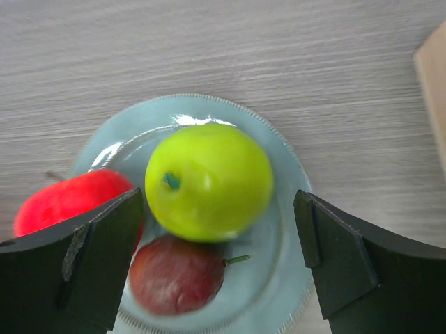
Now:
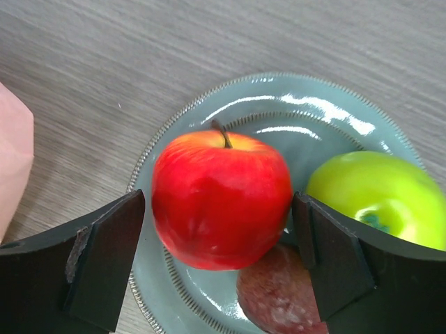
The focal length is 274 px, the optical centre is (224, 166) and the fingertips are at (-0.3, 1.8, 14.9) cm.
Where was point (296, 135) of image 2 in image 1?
[153, 144]
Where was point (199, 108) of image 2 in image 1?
[79, 165]
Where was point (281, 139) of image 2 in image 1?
[145, 152]
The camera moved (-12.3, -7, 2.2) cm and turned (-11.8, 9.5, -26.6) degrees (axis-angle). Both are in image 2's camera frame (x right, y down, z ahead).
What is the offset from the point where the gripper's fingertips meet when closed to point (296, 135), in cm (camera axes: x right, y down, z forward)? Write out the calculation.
Match in image 1: (153, 144)
Lens distortion: small
Corrected for the turn = (153, 144) rotated by (11.8, -9.5, 26.6) degrees = (132, 40)
Disparity in x = 132 - 296 = -164 px
Pixels from centre = 132 - 224 = -92 px
Depth = (focal length × move right - pixels from centre × move ahead) / disparity = (274 × (-12.3) - (-92) × 2.2) / (-164) = (-3370.2 - (-202.4)) / (-164) = -3167.8 / (-164) = 19.3 cm
Right of the camera = (x - centre x) × depth / focal length = (296 - 224) × 19.3 / 274 = 5.1 cm
Down from the camera = (y - centre y) × depth / focal length = (135 - 166) × 19.3 / 274 = -2.2 cm
Offset = (right, down, depth) - fingertips = (5.1, -2.2, 19.3) - (-0.3, 1.8, 14.9) = (5.4, -4.0, 4.4) cm
Between the fingers? no
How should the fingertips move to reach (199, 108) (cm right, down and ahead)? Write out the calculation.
Match in image 1: (79, 165)
Lens distortion: small
Corrected for the turn = (79, 165) rotated by (11.8, -9.5, 26.6) degrees = (40, 18)
Disparity in x = 40 - 199 = -159 px
Pixels from centre = 40 - 224 = -184 px
Depth = (focal length × move right - pixels from centre × move ahead) / disparity = (274 × (-12.3) - (-184) × 2.2) / (-159) = (-3370.2 - (-404.8)) / (-159) = -2965.4 / (-159) = 18.7 cm
Right of the camera = (x - centre x) × depth / focal length = (199 - 224) × 18.7 / 274 = -1.7 cm
Down from the camera = (y - centre y) × depth / focal length = (108 - 166) × 18.7 / 274 = -4.0 cm
Offset = (right, down, depth) - fingertips = (-1.7, -4.0, 18.7) - (-0.3, 1.8, 14.9) = (-1.4, -5.8, 3.8) cm
Between the fingers? no
